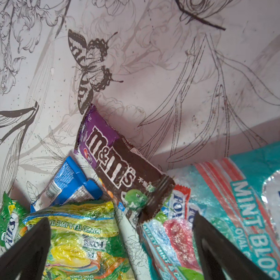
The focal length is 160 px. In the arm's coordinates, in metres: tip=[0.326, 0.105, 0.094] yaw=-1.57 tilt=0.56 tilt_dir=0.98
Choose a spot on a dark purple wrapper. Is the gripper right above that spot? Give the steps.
Dark purple wrapper: pixel (114, 155)
Where the gripper would land: (138, 198)
Error right in the image ≈ -0.028 m
Error up in the image ≈ 0.026 m
Image right, in the arm's axes = (cos(yaw), sin(yaw)) = (cos(-1.57), sin(-1.57)) = (0.001, -1.000)
Image up, in the arm's axes = (-sin(yaw), cos(yaw)) = (1.000, 0.001)
Move = error right × image right + error up × image up = -0.028 × (0.001, -1.000) + 0.026 × (1.000, 0.001) = (0.026, 0.028) m
New position = tip + move = (0.326, 0.105) + (0.026, 0.028) = (0.352, 0.133) m
Distance to move = √(0.026² + 0.028²) = 0.038 m
Lined up (within 0.02 m)? 0.038 ≥ 0.02, so no
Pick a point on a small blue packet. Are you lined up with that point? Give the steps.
Small blue packet: pixel (68, 184)
Where the gripper would land: (138, 198)
Error right in the image ≈ -0.109 m
Error up in the image ≈ -0.027 m (as if seen from straight overhead; perspective puts the point's pixel above the landing spot)
Image right, in the arm's axes = (cos(yaw), sin(yaw)) = (cos(-1.57), sin(-1.57)) = (0.001, -1.000)
Image up, in the arm's axes = (-sin(yaw), cos(yaw)) = (1.000, 0.001)
Move = error right × image right + error up × image up = -0.109 × (0.001, -1.000) + (-0.027) × (1.000, 0.001) = (-0.027, 0.109) m
New position = tip + move = (0.326, 0.105) + (-0.027, 0.109) = (0.299, 0.214) m
Distance to move = √((-0.027)² + 0.109²) = 0.112 m
Lined up (within 0.02 m)? 0.112 ≥ 0.02, so no
